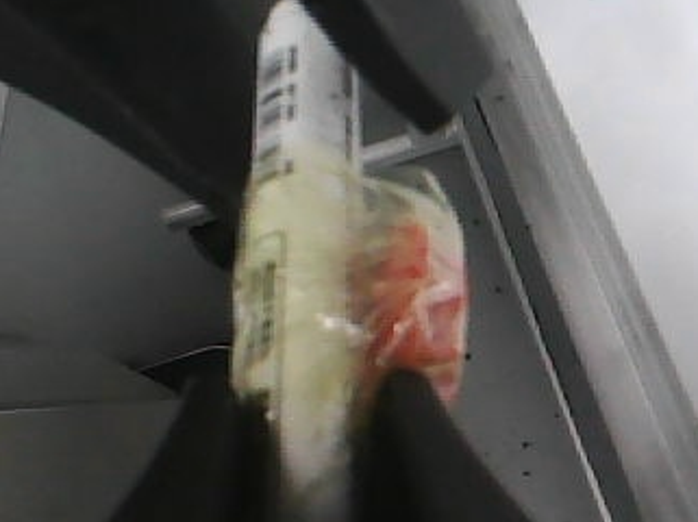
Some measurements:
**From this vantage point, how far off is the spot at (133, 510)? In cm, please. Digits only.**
8.7

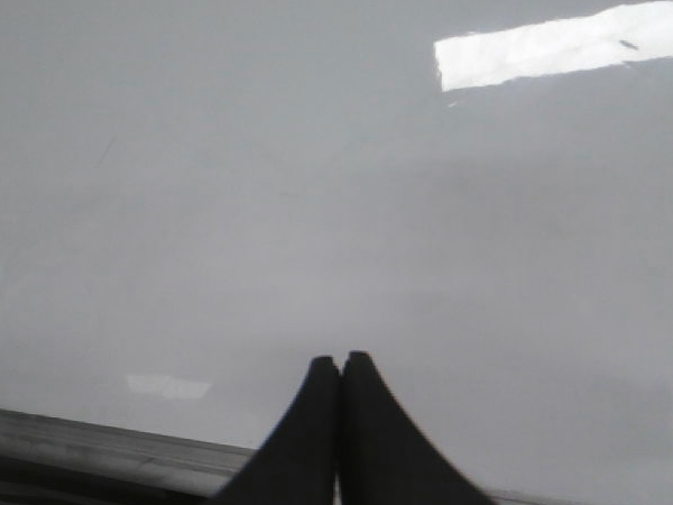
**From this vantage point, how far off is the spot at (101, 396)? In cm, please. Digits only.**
25.9

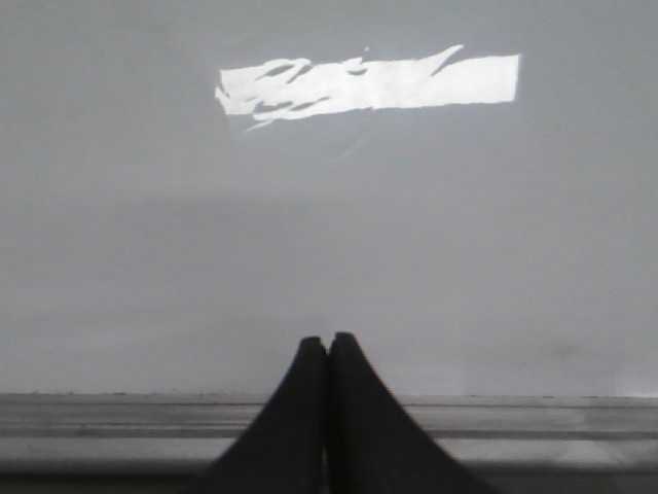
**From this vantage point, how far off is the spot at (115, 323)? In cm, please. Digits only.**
21.7

